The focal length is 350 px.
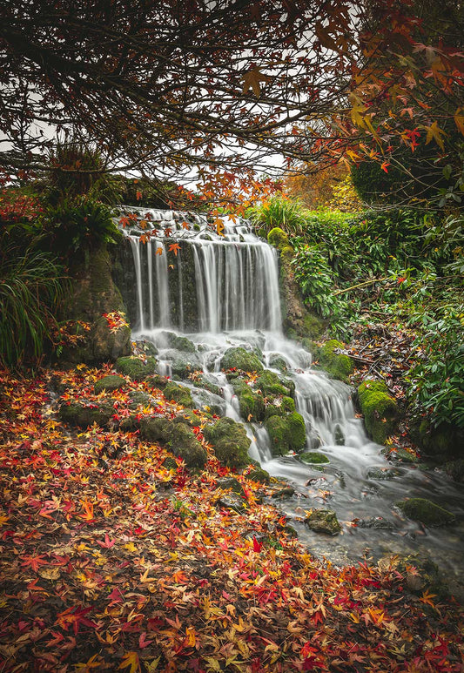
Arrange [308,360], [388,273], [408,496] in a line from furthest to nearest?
[388,273] → [308,360] → [408,496]

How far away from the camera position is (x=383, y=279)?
9.63 m

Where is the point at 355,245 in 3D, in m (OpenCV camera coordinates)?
(3.64, -2.69, 10.46)

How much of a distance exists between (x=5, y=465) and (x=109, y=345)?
2.94 meters

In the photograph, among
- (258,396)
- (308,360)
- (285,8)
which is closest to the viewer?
(285,8)

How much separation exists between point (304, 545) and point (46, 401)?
353 cm

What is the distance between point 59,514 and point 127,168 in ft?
8.48

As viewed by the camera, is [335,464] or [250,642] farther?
[335,464]

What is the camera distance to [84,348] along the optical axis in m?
5.68

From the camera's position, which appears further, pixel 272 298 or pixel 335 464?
pixel 272 298

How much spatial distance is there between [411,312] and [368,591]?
19.9 feet

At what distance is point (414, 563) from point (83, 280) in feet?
20.0

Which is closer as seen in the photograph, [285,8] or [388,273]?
[285,8]

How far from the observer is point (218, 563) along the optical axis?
2666 millimetres

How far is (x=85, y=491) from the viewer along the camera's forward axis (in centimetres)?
312

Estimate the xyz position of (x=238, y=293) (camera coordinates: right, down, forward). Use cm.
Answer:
(18, -112, 934)

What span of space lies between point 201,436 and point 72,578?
258 cm

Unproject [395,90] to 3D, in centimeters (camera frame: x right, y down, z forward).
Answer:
(97, -145, 210)

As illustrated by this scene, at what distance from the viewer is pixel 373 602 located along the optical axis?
287 cm

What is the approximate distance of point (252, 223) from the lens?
35.6 ft

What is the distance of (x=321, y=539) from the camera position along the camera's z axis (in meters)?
3.75

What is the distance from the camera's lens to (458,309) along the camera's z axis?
5.71 m

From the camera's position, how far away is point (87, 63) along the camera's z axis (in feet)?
7.59
